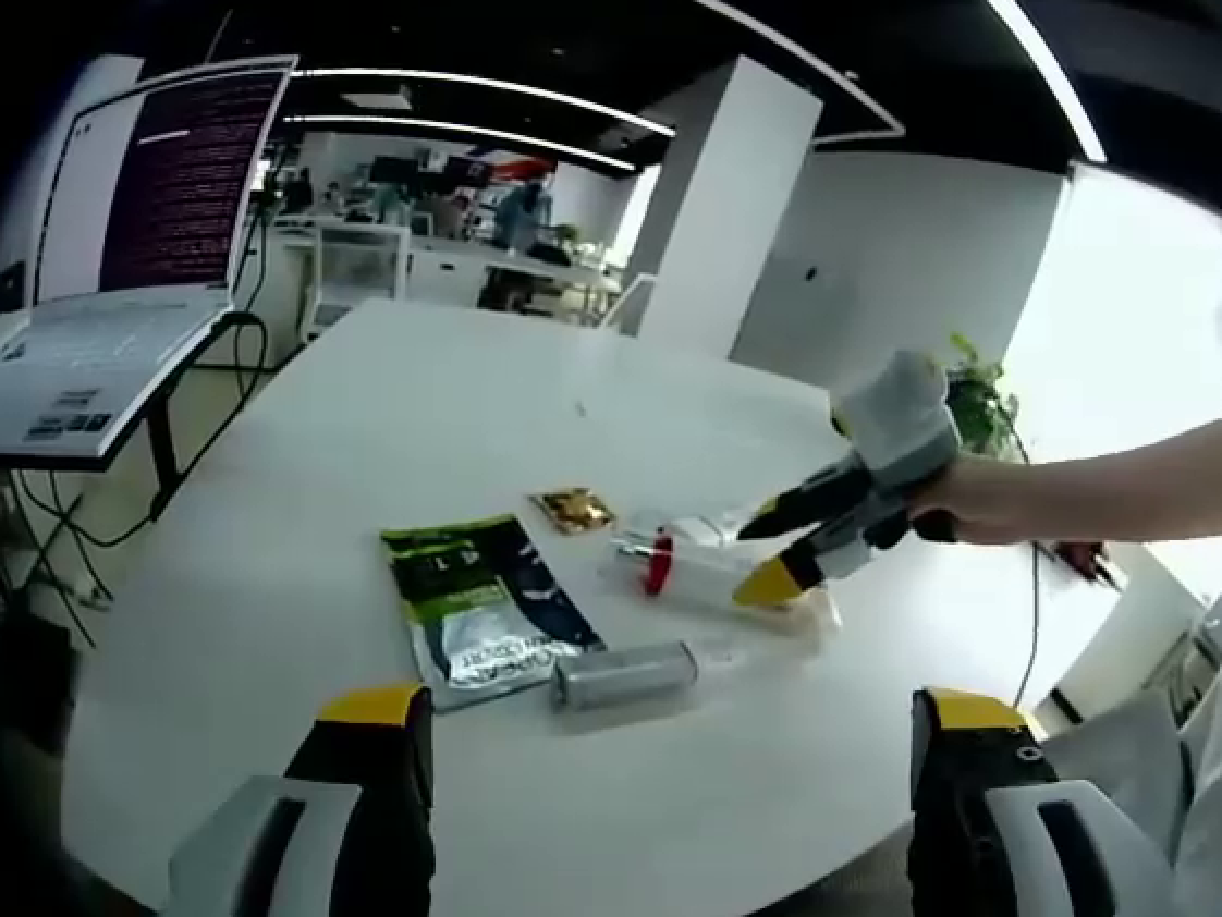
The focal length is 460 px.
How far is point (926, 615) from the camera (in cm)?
45.4
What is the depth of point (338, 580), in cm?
24.9
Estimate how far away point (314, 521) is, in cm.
28.1
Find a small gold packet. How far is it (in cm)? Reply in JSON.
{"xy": [578, 510], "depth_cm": 42.0}
